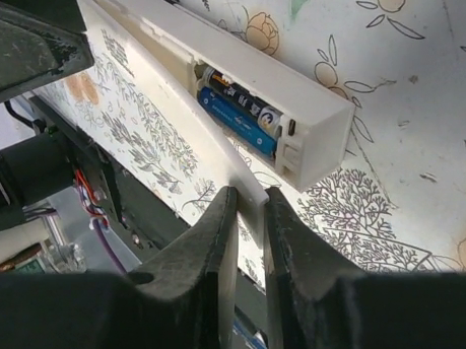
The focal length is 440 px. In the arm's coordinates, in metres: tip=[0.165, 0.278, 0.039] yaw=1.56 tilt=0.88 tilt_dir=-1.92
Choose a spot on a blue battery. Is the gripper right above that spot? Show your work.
Blue battery: pixel (229, 116)
Spot straight below the gripper: (319, 154)
Error right in the image ≈ -0.021 m
Error up in the image ≈ 0.018 m
Image right, in the arm's axes = (cos(yaw), sin(yaw)) = (cos(1.56), sin(1.56)) = (0.011, 1.000)
Image up, in the arm's axes = (-sin(yaw), cos(yaw)) = (-1.000, 0.011)
Move = error right · image right + error up · image up = -0.021 · (0.011, 1.000) + 0.018 · (-1.000, 0.011) = (-0.018, -0.021) m
Target = tip + move = (0.165, 0.278) + (-0.018, -0.021) = (0.147, 0.257) m
Length of the move = √((-0.018)² + (-0.021)²) = 0.028 m
Lined up (within 0.02 m)? 0.028 ≥ 0.02, so no
